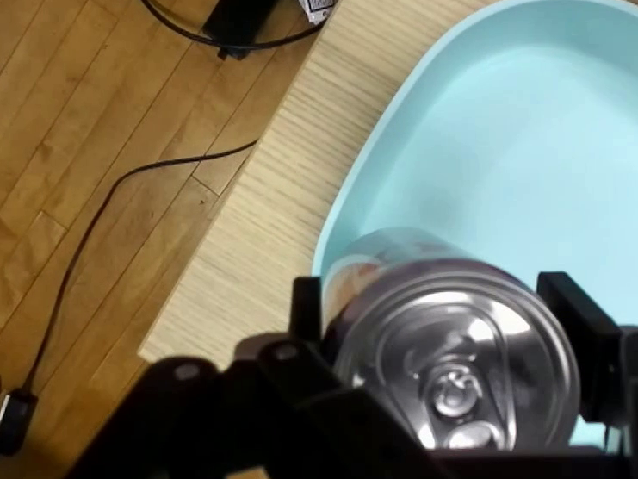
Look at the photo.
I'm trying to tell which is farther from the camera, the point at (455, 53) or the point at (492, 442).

The point at (455, 53), I'd say.

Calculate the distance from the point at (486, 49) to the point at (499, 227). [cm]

Somewhere around 7.6 cm.

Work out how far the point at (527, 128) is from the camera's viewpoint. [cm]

About 27.0 cm from the camera.

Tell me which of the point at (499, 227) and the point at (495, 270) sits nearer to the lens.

The point at (495, 270) is nearer.

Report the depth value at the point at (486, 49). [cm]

The depth is 25.6 cm.

